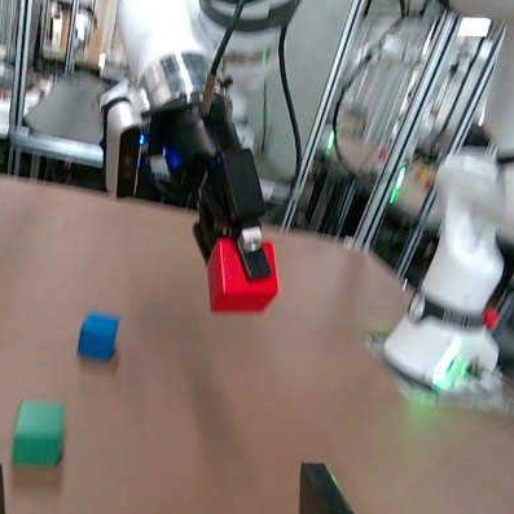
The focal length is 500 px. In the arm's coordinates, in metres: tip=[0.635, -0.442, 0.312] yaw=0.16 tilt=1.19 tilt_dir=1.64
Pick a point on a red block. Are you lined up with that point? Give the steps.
Red block: pixel (234, 294)
Where the gripper would land, going straight down: below the image
Gap right in the image ≈ 0.077 m
Gap up in the image ≈ 0.308 m
Image right, in the arm's axes = (cos(yaw), sin(yaw)) = (cos(0.16), sin(0.16)) = (0.987, 0.159)
Image up, in the arm's axes = (-sin(yaw), cos(yaw)) = (-0.159, 0.987)
Move = gap right × image right + gap up × image up = 0.077 × (0.987, 0.159) + 0.308 × (-0.159, 0.987) = (0.027, 0.316) m
Target = tip + move = (0.635, -0.442) + (0.027, 0.316) = (0.662, -0.126) m
Distance to move = √(0.027² + 0.316²) = 0.317 m
Lined up (within 0.02 m)? 0.317 ≥ 0.02, so no
